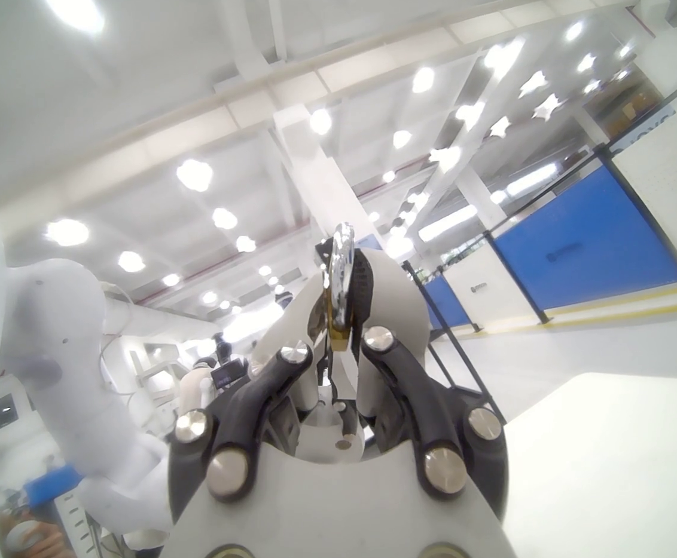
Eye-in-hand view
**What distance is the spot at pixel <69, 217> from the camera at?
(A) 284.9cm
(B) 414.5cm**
B

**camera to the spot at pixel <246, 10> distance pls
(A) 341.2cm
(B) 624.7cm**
A

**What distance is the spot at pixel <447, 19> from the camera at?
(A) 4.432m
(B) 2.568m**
A

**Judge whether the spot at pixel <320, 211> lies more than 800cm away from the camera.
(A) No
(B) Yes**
A

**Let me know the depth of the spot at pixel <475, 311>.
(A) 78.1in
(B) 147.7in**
B

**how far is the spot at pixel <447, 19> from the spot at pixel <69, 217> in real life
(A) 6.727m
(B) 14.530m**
A

